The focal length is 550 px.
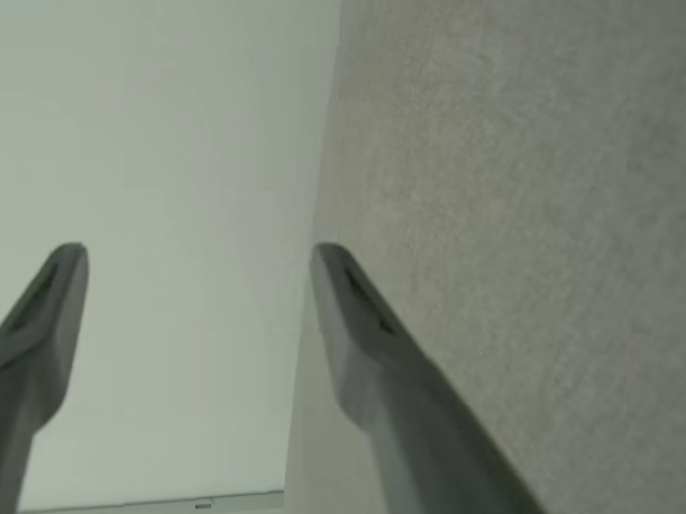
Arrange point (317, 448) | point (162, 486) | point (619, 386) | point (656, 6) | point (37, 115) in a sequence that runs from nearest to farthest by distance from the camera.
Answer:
point (656, 6) → point (619, 386) → point (317, 448) → point (37, 115) → point (162, 486)

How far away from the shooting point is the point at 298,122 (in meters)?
0.642

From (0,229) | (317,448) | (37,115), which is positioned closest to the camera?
(317,448)

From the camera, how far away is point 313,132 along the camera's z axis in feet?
2.139

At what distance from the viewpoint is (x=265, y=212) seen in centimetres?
69.8

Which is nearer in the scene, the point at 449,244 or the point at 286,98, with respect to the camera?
the point at 449,244

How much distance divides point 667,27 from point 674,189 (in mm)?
35

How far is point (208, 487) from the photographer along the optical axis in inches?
39.46

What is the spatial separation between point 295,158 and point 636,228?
1.786 feet

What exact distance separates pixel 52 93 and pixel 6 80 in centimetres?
5.0

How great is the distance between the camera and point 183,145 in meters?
0.613

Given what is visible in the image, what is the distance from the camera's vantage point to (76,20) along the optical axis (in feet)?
1.647

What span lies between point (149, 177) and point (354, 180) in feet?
1.322

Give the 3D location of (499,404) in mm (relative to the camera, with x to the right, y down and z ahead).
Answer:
(49, 48, 201)

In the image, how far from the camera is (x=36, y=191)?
0.587 m

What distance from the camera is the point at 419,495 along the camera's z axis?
71mm

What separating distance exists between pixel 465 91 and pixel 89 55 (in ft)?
1.537

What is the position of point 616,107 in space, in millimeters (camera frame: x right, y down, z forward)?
(64, -36, 150)

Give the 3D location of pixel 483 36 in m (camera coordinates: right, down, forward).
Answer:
(0.044, -0.072, 0.191)

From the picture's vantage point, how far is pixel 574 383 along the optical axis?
0.560 ft

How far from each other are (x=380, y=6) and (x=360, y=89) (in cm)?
4.1

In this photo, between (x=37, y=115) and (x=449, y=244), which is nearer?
(x=449, y=244)

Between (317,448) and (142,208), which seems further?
(142,208)
